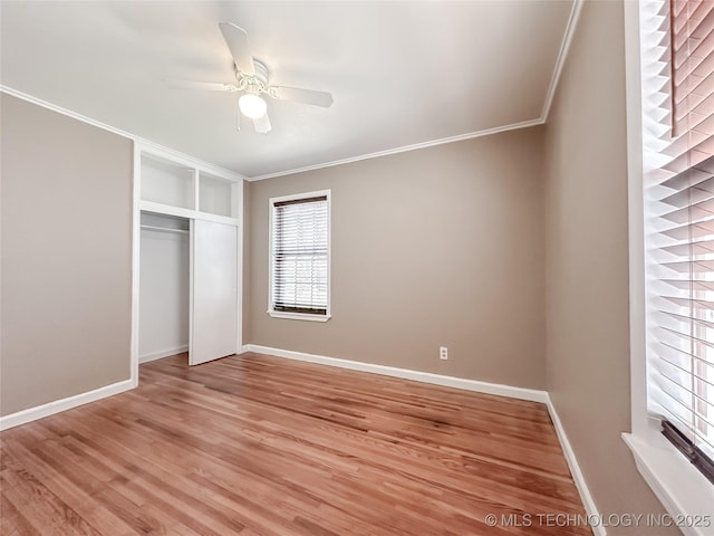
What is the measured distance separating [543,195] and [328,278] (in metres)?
2.47

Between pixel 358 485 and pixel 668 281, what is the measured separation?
1.66 m

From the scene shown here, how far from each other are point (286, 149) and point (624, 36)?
2.93m

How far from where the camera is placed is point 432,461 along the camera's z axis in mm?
1765

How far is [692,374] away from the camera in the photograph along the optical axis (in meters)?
0.68

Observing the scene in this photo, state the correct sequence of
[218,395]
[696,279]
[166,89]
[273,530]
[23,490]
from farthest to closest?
1. [218,395]
2. [166,89]
3. [23,490]
4. [273,530]
5. [696,279]

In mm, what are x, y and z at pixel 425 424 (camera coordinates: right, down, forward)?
(537, 1226, 2197)

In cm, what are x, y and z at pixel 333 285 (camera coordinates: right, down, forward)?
(-31, 22, 363)

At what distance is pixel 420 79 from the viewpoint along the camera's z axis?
2.07m

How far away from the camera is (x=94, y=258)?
8.83 ft

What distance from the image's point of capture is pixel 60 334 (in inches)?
97.4

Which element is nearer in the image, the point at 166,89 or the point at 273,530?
the point at 273,530

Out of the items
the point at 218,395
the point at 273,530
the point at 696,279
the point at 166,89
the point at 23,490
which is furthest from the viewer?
the point at 218,395

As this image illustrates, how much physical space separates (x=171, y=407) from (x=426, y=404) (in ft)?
7.53

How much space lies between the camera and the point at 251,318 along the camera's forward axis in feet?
14.2

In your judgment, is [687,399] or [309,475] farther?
[309,475]

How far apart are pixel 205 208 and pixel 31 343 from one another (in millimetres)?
2346

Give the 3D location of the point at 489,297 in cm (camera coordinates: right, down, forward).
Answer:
(131, 29, 279)

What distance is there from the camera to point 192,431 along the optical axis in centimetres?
213

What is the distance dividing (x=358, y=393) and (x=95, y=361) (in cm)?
255

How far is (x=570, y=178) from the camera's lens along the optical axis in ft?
5.47

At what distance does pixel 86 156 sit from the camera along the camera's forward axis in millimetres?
2650
